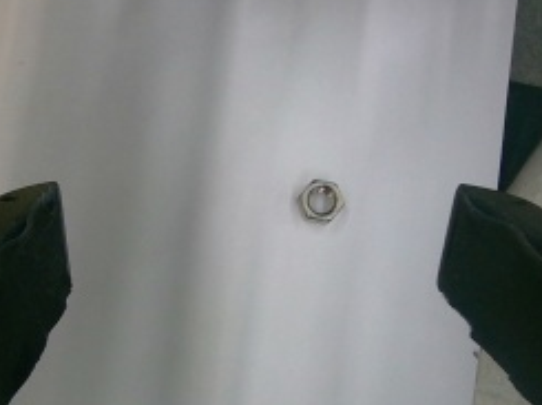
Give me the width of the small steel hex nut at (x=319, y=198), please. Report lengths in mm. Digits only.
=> 22
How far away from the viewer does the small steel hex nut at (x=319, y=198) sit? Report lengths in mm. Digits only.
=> 259
